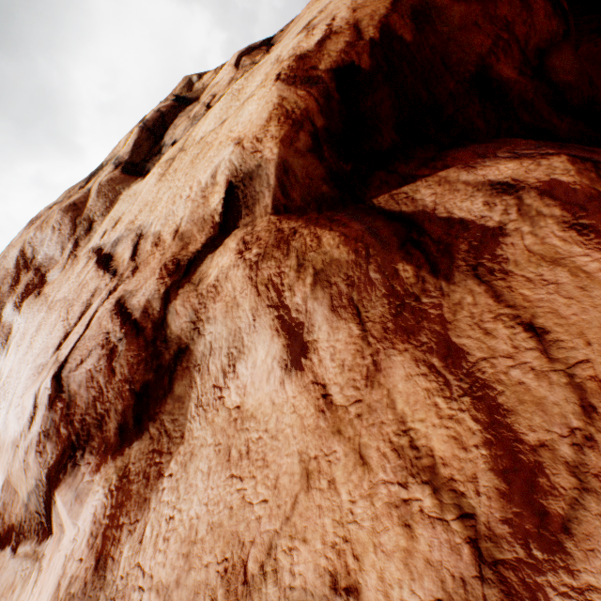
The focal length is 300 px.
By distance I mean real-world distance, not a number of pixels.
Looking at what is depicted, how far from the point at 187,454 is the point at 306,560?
1.57 metres

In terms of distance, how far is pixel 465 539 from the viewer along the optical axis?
1.33 m

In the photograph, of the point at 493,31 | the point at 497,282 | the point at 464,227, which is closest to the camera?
the point at 497,282

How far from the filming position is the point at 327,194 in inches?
135

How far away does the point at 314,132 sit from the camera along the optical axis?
3.54 metres

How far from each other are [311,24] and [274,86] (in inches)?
58.6

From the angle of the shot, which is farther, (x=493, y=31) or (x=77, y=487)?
(x=493, y=31)

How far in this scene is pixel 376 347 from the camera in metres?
2.18

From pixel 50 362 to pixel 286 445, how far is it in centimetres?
400

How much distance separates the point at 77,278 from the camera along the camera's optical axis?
19.0 feet

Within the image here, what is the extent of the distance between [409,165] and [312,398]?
2.95 m

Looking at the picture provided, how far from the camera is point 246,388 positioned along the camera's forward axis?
2.67 meters

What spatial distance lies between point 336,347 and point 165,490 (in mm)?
1953

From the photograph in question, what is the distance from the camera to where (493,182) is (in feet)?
8.82

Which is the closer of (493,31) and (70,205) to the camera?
(493,31)

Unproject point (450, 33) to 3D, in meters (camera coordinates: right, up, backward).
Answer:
(1.89, 3.37, -3.79)

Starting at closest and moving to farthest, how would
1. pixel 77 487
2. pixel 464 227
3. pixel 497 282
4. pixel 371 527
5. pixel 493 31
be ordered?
pixel 371 527, pixel 497 282, pixel 464 227, pixel 77 487, pixel 493 31

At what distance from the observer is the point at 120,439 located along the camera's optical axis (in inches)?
124

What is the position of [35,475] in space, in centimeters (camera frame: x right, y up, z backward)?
(-305, -201, -345)

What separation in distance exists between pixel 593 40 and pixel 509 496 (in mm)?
5809

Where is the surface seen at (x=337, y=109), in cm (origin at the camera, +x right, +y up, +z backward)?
(45, 233, -366)

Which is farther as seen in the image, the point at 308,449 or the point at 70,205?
the point at 70,205

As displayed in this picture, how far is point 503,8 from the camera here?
389cm
